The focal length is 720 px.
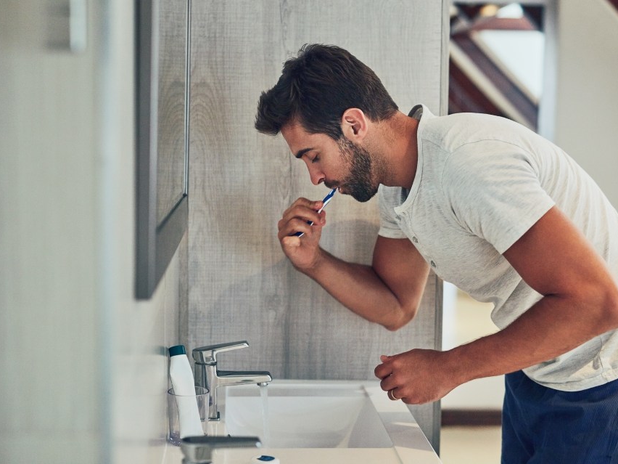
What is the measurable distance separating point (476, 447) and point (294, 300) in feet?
6.69

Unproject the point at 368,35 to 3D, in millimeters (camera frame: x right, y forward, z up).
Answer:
(131, 1574, 431)

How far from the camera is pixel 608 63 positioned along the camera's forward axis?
3.55 metres

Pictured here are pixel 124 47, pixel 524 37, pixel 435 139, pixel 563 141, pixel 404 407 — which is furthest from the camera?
pixel 524 37

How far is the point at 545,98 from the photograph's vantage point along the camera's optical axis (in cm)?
372

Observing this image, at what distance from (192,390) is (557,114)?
2.97m

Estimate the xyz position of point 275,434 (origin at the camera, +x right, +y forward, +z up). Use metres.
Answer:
(-0.07, 1.55, -0.44)

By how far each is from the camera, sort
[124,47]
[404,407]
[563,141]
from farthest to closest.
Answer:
[563,141], [404,407], [124,47]

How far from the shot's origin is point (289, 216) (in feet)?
4.90

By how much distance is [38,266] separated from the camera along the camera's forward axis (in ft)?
1.70

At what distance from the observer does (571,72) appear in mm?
3568

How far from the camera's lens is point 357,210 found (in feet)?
5.35

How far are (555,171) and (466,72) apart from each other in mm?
6935

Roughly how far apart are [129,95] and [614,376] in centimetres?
106

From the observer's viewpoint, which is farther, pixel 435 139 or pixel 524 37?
pixel 524 37

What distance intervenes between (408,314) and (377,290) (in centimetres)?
10

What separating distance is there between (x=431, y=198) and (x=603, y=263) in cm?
32

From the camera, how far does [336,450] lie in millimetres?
1228

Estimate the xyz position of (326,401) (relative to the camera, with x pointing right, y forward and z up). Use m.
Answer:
(0.04, 1.56, -0.37)

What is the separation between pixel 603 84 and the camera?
355 cm

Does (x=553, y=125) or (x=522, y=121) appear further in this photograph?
(x=522, y=121)

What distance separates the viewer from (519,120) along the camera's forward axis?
7.62 metres

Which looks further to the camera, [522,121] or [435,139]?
[522,121]
